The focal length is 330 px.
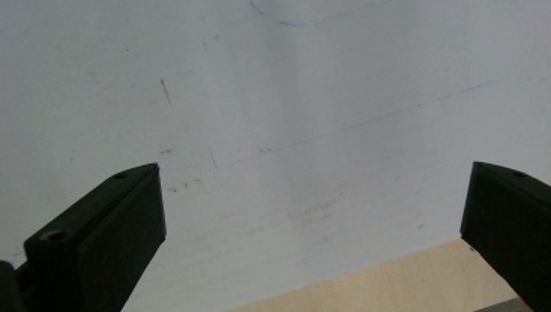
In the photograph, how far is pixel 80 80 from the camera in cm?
19.5

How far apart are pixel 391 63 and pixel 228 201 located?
0.145 meters

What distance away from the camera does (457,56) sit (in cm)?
21.6

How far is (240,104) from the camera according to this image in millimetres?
210

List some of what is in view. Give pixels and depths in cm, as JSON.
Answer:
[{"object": "white sheet", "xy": [266, 90], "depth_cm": 20.9}]

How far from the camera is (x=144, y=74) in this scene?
19.8 cm

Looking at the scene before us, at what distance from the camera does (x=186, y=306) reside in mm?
260

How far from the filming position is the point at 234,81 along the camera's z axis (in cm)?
20.5

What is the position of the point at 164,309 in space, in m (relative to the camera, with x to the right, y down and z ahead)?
(-0.088, 0.122, 0.258)

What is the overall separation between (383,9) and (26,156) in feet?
0.790

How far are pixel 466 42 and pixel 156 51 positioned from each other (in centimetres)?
19.9

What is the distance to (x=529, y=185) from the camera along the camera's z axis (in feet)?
0.253

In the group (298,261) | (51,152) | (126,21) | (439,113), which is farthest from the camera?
(298,261)

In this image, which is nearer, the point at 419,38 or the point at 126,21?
the point at 126,21

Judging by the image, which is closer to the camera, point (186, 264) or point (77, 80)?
point (77, 80)

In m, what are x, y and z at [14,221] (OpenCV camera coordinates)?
(-0.174, 0.043, 0.219)

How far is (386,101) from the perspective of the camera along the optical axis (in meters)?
0.221

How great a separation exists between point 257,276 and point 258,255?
0.020 m
